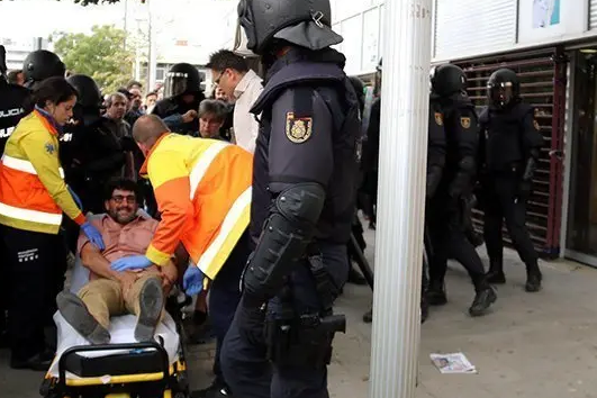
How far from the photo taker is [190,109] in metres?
6.58

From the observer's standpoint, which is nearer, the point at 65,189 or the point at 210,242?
the point at 210,242

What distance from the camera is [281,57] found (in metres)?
2.78

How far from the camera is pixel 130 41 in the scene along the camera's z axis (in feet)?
143

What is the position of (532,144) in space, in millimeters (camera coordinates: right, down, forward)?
(2142, -499, 6489)

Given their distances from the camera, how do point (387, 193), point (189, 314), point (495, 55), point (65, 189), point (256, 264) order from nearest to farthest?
point (387, 193)
point (256, 264)
point (65, 189)
point (189, 314)
point (495, 55)

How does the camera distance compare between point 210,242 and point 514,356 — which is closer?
point 210,242

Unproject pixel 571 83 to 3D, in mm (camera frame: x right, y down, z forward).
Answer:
(3006, -1267, 7755)

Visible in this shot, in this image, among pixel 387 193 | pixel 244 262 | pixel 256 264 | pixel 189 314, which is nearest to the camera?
pixel 387 193

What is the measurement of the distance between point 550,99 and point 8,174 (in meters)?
5.89

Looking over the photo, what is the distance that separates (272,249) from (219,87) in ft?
6.97

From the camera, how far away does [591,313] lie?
5.97 m

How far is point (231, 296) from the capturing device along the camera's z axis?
12.7ft

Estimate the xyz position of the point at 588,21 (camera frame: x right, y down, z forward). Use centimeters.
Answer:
(299, -183, 724)

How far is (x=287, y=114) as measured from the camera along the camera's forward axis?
8.31 ft

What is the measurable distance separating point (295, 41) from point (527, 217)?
6.57m

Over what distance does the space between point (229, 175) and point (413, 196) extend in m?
1.92

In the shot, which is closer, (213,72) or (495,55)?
(213,72)

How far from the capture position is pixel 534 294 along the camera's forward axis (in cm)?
662

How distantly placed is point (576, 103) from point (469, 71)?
2.12 m

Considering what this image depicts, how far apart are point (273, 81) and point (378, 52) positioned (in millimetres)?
10882

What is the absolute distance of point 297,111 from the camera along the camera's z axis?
8.28ft

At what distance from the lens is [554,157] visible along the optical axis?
26.0 feet
